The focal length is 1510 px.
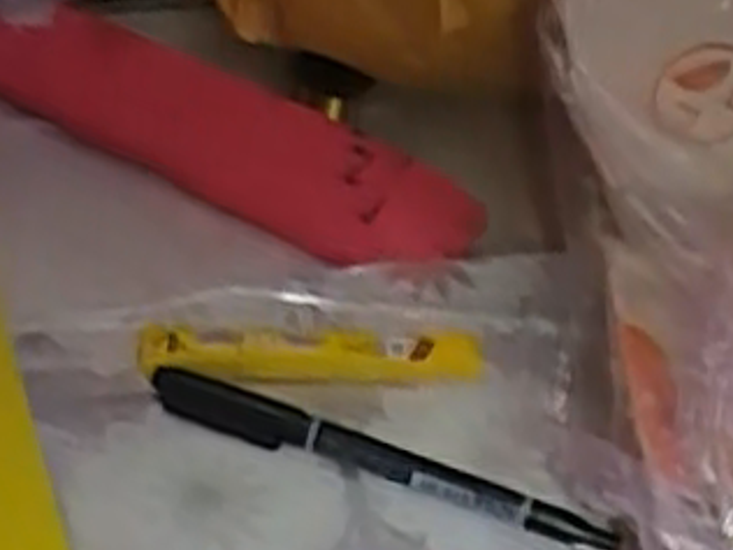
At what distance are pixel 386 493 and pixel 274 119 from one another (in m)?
0.149

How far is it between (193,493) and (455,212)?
0.129m

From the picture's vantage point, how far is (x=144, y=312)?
1.536 feet

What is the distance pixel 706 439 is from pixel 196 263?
0.194m

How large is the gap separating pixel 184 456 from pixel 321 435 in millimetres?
40

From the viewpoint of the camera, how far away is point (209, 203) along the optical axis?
511 millimetres

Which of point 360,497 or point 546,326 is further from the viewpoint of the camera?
point 546,326

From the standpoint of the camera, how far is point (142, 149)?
0.522 meters

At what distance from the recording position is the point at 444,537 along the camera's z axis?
0.425m

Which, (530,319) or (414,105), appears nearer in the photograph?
(530,319)

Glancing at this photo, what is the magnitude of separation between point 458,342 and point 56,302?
0.417 feet

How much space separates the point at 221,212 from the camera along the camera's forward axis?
509 millimetres

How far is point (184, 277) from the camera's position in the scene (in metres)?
0.483

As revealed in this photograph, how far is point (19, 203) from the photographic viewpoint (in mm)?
505

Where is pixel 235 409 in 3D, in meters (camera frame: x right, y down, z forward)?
(-0.039, 0.040, 0.442)

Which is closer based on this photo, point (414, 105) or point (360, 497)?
point (360, 497)

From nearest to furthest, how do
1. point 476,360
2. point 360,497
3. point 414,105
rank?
point 360,497 → point 476,360 → point 414,105

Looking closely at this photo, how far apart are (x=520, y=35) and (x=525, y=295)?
3.18 inches

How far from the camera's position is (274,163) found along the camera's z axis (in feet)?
1.669

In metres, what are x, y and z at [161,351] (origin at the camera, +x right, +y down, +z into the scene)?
(-0.062, 0.023, 0.455)

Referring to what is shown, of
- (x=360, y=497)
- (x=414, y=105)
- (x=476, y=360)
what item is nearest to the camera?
(x=360, y=497)

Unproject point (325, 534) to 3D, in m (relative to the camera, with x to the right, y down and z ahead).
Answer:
(-0.011, 0.072, 0.420)

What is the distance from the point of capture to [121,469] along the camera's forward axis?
0.431 meters
